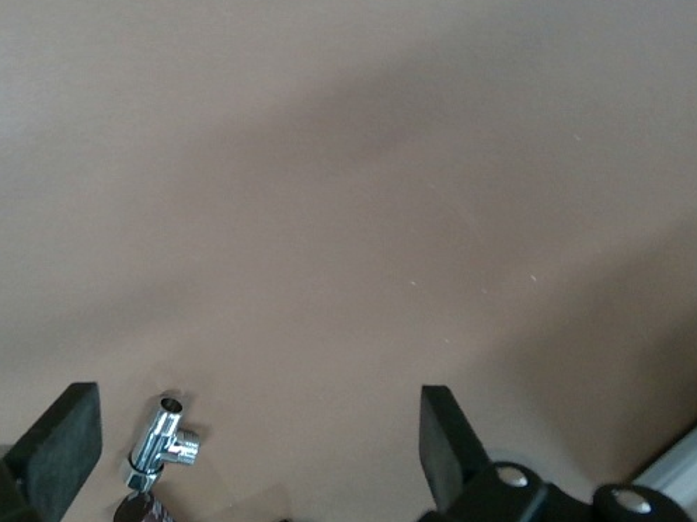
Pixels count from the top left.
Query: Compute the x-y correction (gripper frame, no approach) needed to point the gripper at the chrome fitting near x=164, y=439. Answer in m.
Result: Left by 0.070 m, down by 0.095 m
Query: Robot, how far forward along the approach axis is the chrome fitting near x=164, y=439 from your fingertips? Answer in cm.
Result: Approximately 16.3 cm
